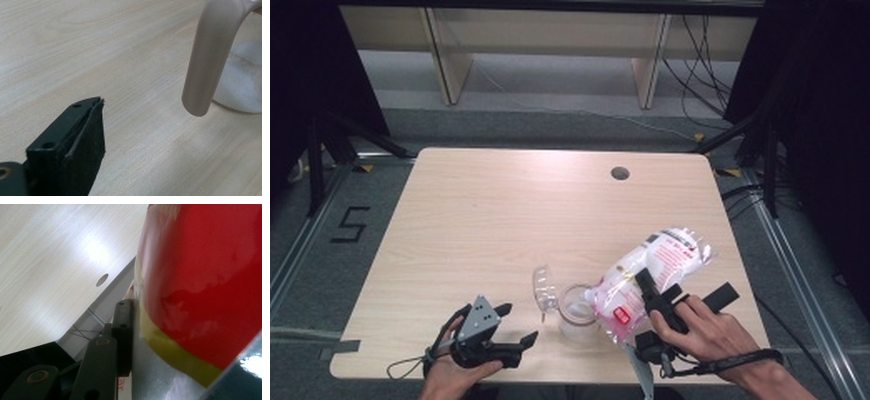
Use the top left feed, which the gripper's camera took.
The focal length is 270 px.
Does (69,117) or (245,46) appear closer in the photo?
(69,117)

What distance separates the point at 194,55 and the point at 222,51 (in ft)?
0.047

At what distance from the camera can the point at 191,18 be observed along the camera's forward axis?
0.812 feet

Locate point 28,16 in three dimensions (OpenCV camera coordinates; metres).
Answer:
(-0.090, -0.073, 0.252)

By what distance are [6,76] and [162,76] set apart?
0.112 m

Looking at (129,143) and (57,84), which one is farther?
(57,84)

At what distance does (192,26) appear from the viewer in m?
0.240

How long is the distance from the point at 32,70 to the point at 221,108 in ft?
0.459

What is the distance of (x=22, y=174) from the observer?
2.74 inches

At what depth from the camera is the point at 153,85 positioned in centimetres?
19.3

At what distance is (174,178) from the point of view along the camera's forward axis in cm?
14.7

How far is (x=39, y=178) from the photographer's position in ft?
0.232

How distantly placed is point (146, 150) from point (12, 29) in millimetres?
161

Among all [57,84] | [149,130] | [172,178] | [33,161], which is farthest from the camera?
[57,84]

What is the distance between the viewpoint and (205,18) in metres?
0.110

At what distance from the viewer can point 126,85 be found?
0.635 feet

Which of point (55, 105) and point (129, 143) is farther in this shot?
point (55, 105)

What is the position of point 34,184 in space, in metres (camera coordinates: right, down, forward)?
(-0.023, 0.021, 0.070)

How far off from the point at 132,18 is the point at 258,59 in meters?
0.139

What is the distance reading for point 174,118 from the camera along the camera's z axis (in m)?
0.174

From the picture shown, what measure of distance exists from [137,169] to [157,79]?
7.2cm

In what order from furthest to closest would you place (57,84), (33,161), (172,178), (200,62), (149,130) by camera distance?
(57,84), (149,130), (172,178), (200,62), (33,161)

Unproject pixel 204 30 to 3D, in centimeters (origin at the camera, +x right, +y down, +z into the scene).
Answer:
(3.2, -2.9, 11.2)
